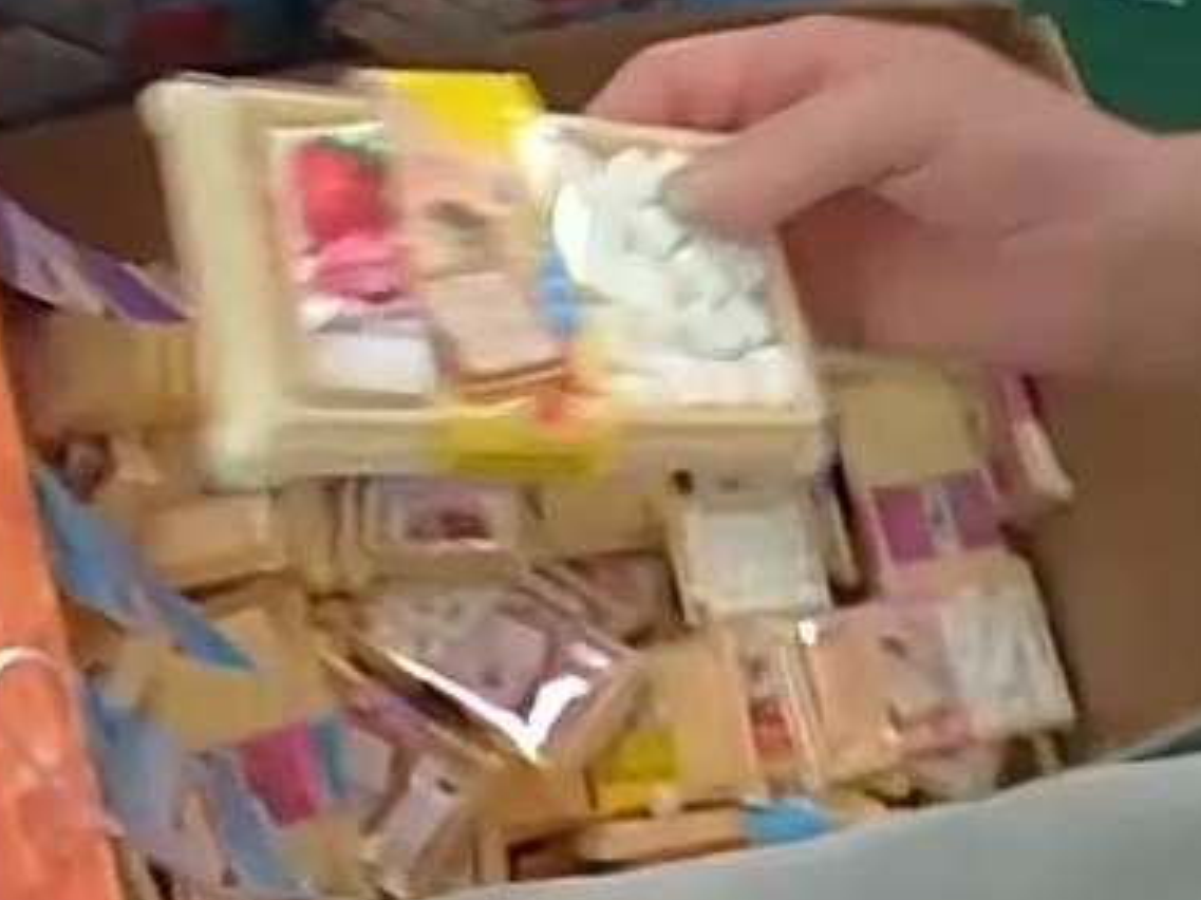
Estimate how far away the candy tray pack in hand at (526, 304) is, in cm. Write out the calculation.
Edges: (183, 287), (786, 269)
Actual span ~ 11.8 cm
Apparent span = sqrt((786 - 183)**2 + (287 - 269)**2) = 603 px
Focal length ~ 1860 px
Depth = focal length * actual span / apparent span = 1860 * 11.8 / 603 = 36.4 cm
